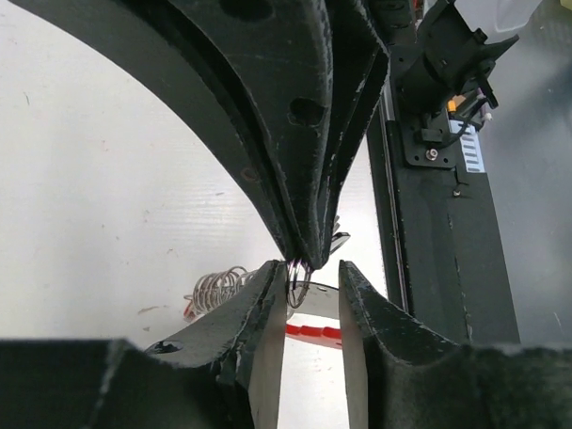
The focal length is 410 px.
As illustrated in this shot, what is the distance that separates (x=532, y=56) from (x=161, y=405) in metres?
0.723

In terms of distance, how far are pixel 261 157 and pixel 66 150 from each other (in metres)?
0.350

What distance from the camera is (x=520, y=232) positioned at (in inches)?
19.05

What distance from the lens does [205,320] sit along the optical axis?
0.091 m

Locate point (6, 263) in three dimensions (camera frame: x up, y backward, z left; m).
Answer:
(-0.042, -0.357, 0.234)

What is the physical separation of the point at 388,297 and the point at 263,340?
0.355 metres

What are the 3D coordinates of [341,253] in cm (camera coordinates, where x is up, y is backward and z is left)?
(-4.1, -42.6, -5.9)

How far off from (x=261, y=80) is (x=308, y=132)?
0.061 feet

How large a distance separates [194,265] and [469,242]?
0.309m

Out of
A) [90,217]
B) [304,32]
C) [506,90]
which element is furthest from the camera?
[506,90]

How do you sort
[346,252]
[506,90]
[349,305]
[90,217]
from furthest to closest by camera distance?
[506,90] → [346,252] → [90,217] → [349,305]

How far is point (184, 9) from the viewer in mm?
70

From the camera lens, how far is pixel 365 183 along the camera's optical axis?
457mm

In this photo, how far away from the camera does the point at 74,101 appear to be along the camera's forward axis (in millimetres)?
416

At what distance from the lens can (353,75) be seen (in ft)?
0.396

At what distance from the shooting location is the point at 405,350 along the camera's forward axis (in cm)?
6.8

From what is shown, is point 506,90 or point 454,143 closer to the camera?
point 454,143

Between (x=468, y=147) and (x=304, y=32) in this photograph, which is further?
(x=468, y=147)

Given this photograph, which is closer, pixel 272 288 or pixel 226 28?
pixel 226 28

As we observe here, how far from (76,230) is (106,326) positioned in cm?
9.1

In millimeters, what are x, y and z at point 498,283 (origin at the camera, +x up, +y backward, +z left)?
(-80, -453, -246)

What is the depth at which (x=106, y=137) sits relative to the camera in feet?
1.349

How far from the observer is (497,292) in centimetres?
44.9
